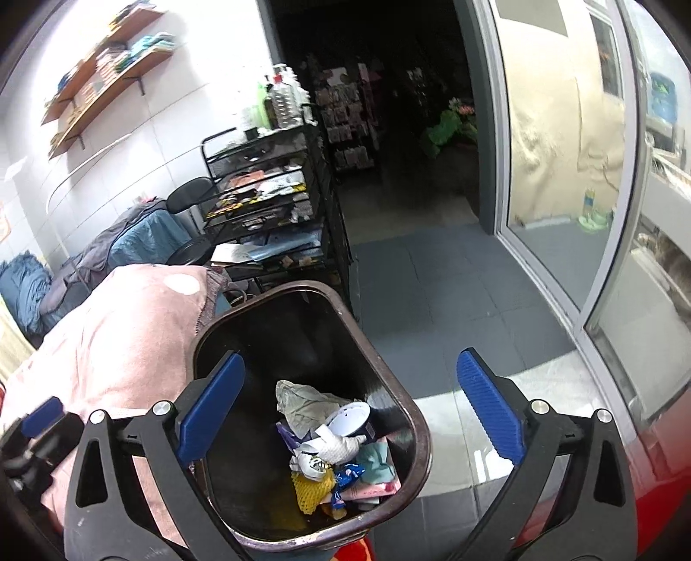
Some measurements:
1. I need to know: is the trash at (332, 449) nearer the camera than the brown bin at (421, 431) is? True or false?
false
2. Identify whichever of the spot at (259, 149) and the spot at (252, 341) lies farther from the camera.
the spot at (259, 149)
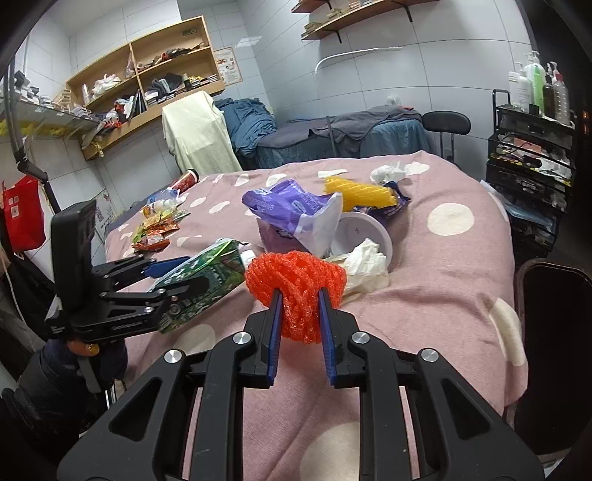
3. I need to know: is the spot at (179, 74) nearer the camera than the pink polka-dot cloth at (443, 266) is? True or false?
false
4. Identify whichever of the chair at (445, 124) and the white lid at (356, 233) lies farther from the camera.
the chair
